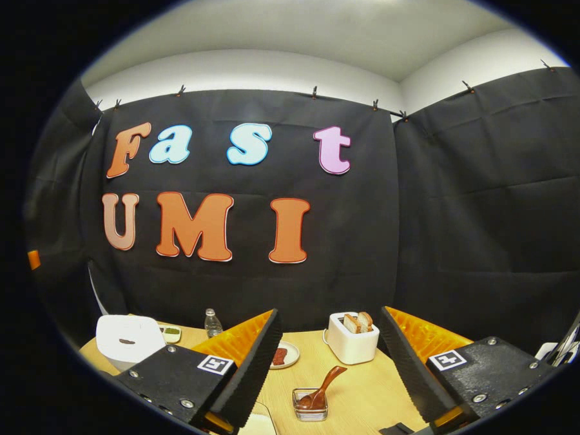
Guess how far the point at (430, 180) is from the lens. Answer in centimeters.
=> 82.3 cm
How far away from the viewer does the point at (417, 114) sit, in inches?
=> 35.5 in
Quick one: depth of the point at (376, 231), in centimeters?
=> 94.4 cm
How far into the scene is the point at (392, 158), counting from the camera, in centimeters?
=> 99.0 cm
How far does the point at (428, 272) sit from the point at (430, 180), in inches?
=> 20.0 in
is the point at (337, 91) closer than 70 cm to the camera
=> no
